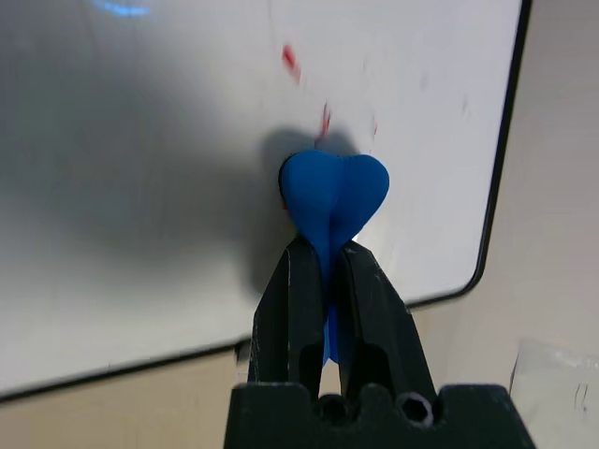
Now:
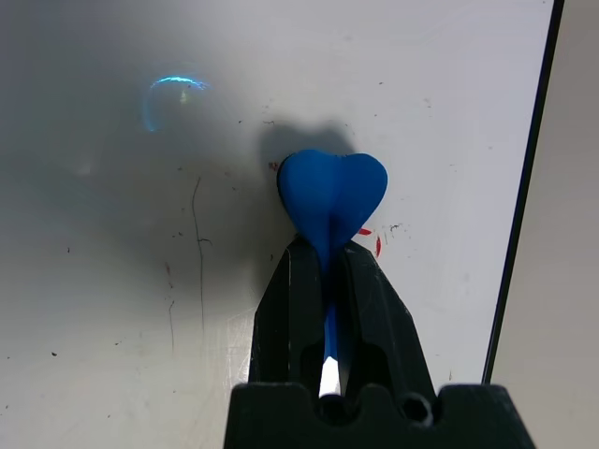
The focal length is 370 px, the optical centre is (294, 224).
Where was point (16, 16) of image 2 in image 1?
out of view
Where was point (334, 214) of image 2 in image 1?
moved
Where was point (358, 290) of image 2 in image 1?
on the gripper
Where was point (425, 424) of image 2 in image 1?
on the gripper
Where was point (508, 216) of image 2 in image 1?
out of view
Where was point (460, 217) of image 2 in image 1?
out of view
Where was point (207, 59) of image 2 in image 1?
out of view
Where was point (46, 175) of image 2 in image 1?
out of view
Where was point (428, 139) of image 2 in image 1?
out of view
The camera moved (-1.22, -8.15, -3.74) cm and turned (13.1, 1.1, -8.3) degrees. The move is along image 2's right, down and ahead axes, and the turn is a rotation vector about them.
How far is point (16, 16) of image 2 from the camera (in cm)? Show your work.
In image 1: out of view, so can't triangulate
Depth ≈ 10.3 cm
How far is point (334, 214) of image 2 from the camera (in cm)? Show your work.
In image 1: it moved, so can't triangulate
Depth ≈ 11.9 cm
